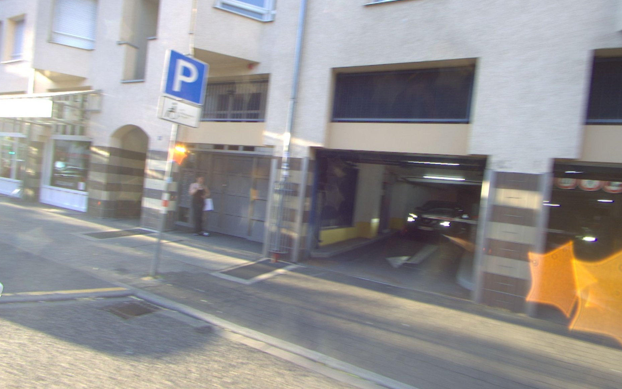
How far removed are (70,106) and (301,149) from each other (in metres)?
7.78

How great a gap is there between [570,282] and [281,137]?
7.38 meters

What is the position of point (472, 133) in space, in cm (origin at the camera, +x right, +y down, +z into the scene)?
(258, -95, 529)

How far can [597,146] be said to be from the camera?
468cm

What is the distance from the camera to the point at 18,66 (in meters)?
12.1

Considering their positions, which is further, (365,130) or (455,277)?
(455,277)

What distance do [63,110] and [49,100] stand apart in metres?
0.58

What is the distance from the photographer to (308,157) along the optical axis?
21.8 ft

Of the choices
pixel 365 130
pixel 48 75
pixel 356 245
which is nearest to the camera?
pixel 365 130

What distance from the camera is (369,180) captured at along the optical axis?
11.0 m

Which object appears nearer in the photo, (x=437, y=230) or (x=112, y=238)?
(x=112, y=238)

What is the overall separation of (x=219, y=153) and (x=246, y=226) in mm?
2206

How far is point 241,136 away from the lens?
759 centimetres

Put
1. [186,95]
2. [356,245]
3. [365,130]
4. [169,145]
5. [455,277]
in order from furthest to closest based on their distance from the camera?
[356,245], [169,145], [455,277], [365,130], [186,95]

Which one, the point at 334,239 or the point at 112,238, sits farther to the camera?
the point at 334,239

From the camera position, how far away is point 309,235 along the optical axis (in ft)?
22.8

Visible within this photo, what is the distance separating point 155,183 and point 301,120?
4434 mm

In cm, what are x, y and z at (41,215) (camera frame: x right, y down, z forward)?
(-775, 57, 950)

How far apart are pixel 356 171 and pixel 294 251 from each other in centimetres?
453

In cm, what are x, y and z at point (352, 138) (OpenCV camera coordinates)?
(81, -103, 635)

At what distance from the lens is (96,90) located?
9.93 meters

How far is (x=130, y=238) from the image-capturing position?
757 cm

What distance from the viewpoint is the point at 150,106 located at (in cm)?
878
